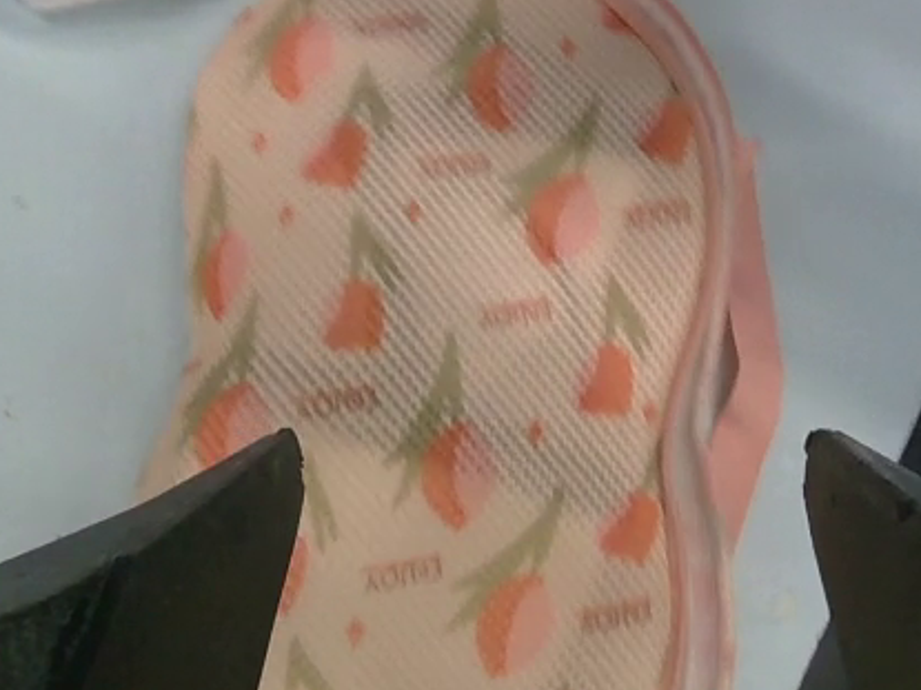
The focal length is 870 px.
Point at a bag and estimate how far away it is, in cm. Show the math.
Position in the image: (476, 251)
Endpoints: (181, 398), (775, 420)
Span in pixels = sqrt((775 - 181)^2 + (420 - 398)^2) = 594 px
Actual span: about 19.8 cm
Depth = focal length * actual span / span in pixels = 870 * 19.8 / 594 = 29.0 cm
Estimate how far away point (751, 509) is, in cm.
30.4
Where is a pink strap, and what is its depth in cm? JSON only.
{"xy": [742, 435], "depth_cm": 30.7}
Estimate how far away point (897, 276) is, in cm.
32.5
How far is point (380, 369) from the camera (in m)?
0.273
